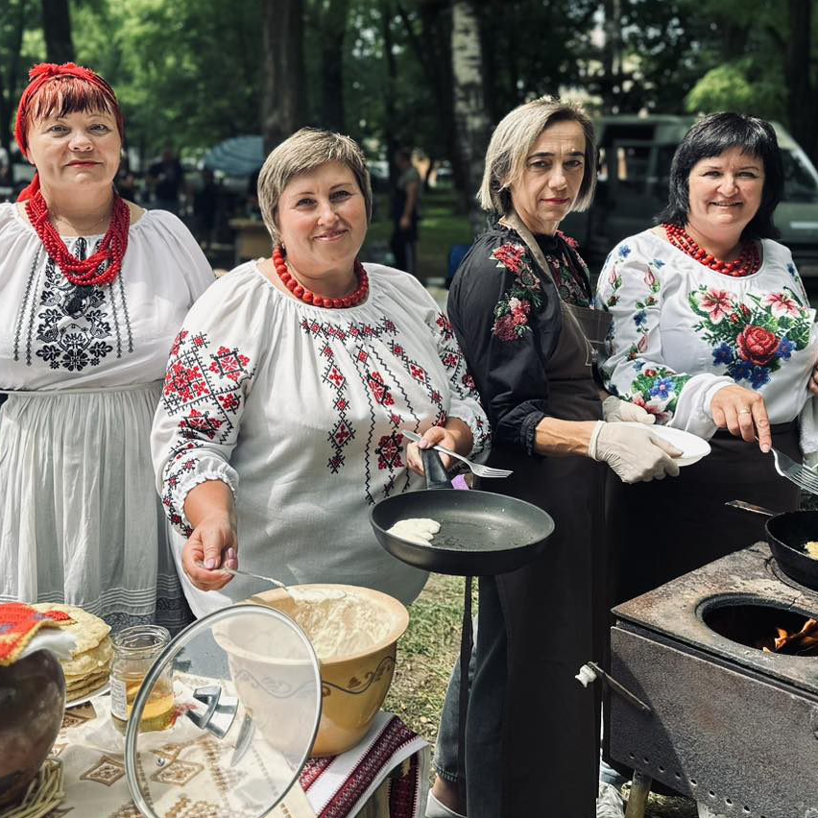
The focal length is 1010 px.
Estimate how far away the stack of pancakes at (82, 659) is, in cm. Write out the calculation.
Edge pixels: (50, 603), (83, 699)
Actual size ≈ 18.9 cm
Apparent size = √((83 - 50)² + (699 - 603)²) = 102 px
Depth = focal length × actual size / apparent size = 1010 × 18.9 / 102 = 187.1 cm
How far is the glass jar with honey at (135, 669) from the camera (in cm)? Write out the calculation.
Edge pixels: (144, 625), (144, 730)
Actual size ≈ 18.6 cm
Apparent size = 730 - 625 = 105 px
Depth = focal length × actual size / apparent size = 1010 × 18.6 / 105 = 178.9 cm
